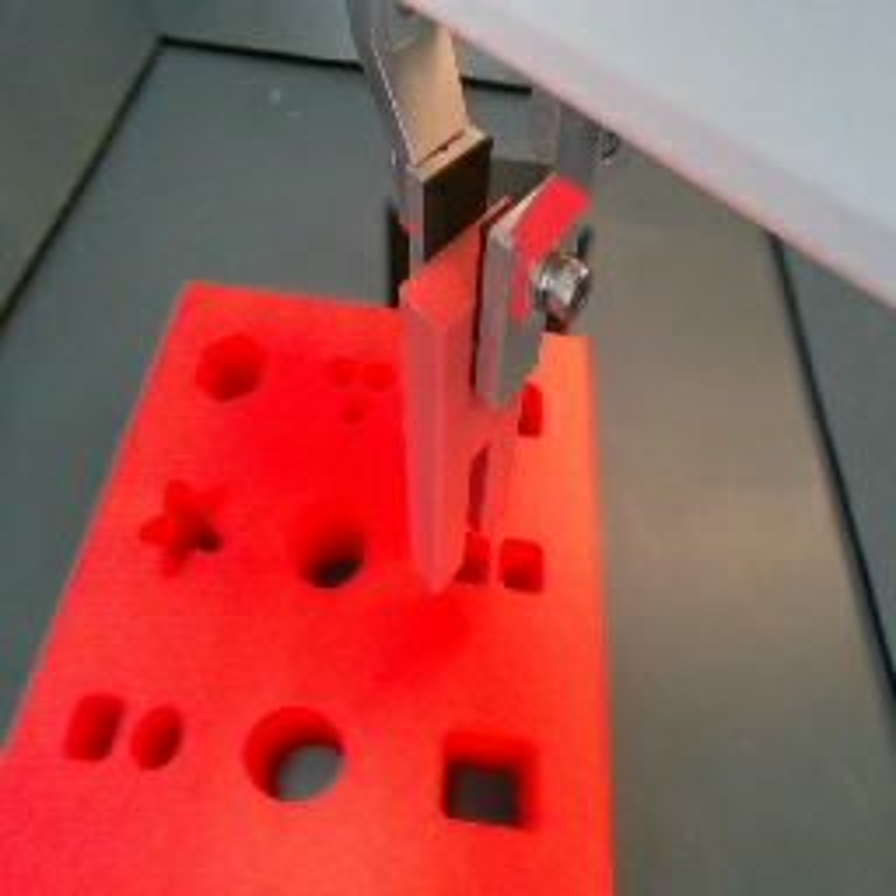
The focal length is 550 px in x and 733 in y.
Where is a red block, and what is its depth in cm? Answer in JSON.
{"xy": [243, 593], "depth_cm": 23.2}
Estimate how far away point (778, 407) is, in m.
0.352
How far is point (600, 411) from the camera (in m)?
0.344
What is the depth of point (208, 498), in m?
0.255
